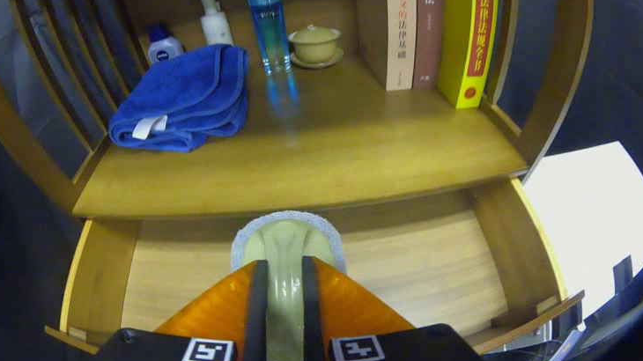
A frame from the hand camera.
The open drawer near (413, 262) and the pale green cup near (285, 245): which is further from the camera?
The open drawer.

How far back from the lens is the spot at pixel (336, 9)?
16.6 inches.

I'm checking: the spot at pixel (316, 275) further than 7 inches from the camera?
No.

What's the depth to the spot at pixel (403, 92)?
15.2 inches.

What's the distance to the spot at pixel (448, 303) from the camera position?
11.9 inches.

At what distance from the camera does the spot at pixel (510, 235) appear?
11.5 inches.

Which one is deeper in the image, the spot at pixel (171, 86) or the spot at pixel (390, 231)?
The spot at pixel (390, 231).

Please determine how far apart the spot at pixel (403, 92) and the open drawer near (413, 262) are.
10.5 inches.

